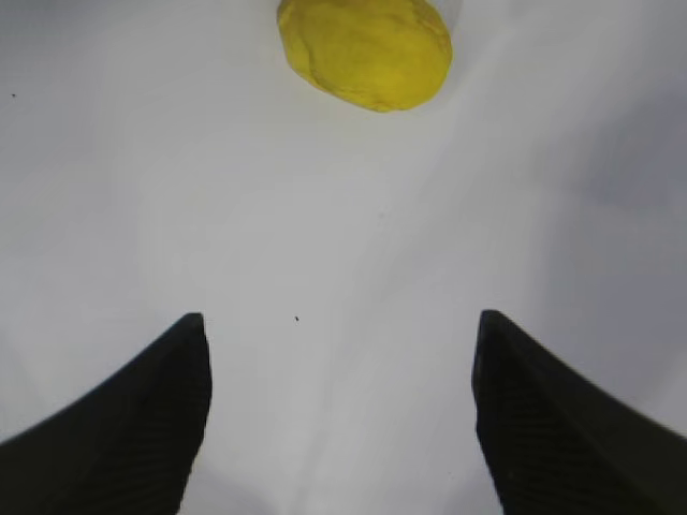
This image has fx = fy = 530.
State the up/down offset of the lemon near (364, 53) from the gripper's pointing line in the gripper frame.
up 5.5 cm
Forward gap along the gripper's pointing direction between gripper tips and the lemon near (364, 53)?
9.7 cm
I need to center on the lemon near (364, 53). Shift left or right?
right
